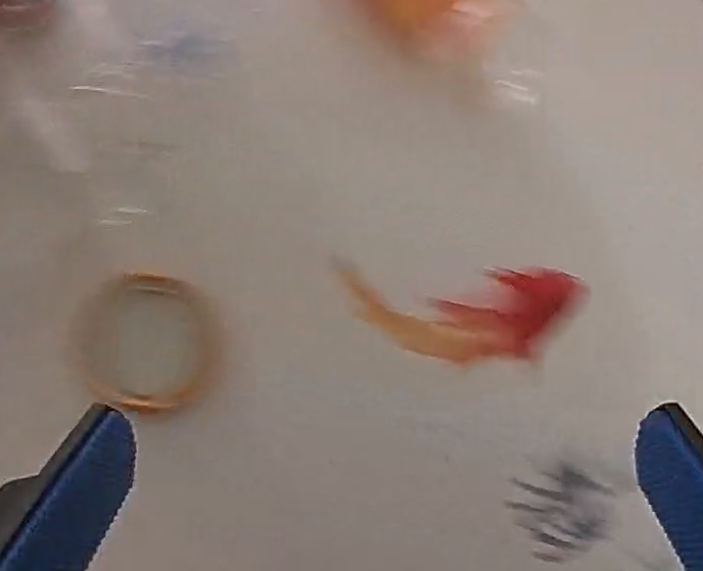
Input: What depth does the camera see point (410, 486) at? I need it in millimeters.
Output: around 266 millimetres
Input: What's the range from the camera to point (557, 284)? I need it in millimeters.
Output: around 313 millimetres
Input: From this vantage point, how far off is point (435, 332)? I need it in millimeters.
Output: around 294 millimetres
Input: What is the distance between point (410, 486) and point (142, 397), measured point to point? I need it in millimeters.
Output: around 122 millimetres
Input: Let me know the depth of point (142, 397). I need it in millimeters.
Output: around 261 millimetres
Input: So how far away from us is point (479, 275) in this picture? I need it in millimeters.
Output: around 308 millimetres
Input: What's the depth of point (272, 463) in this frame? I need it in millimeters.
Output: around 261 millimetres
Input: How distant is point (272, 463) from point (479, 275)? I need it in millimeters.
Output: around 135 millimetres
